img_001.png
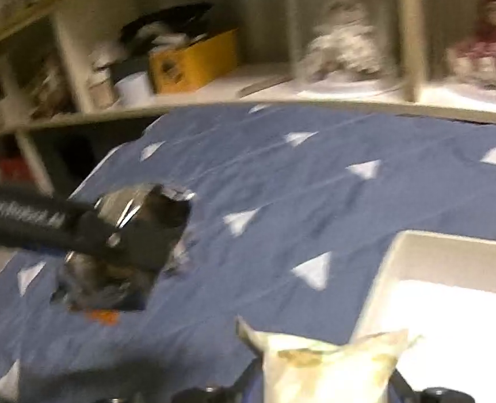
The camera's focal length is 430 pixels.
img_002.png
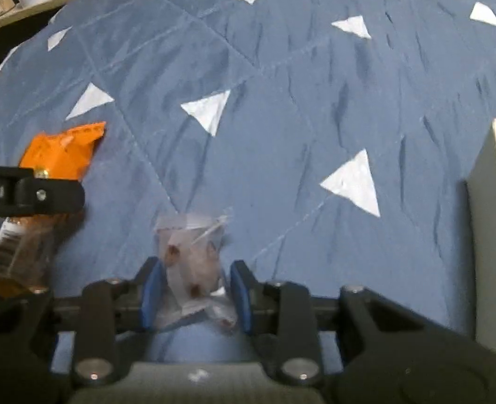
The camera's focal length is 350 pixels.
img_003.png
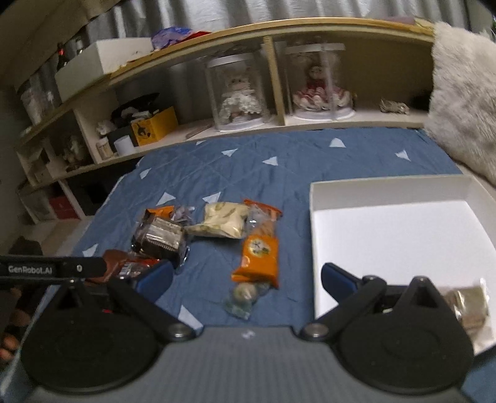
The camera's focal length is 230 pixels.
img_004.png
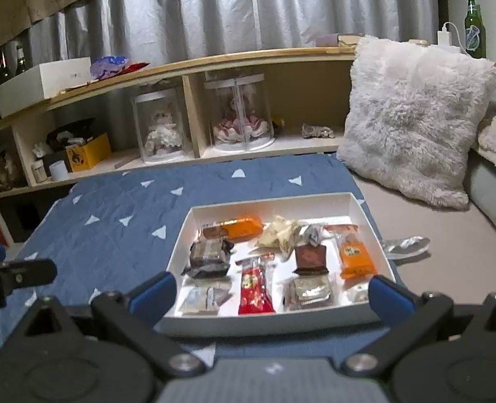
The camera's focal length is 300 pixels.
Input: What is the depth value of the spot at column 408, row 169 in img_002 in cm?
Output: 19.0
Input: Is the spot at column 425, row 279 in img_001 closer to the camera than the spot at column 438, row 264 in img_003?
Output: no
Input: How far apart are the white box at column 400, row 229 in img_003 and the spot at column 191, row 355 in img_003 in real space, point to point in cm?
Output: 33.7
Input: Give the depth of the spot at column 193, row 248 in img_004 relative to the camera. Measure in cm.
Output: 49.6
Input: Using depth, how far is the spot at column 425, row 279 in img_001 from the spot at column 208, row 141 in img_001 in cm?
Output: 36.6
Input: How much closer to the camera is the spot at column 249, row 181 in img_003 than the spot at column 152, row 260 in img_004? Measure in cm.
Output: 9.8
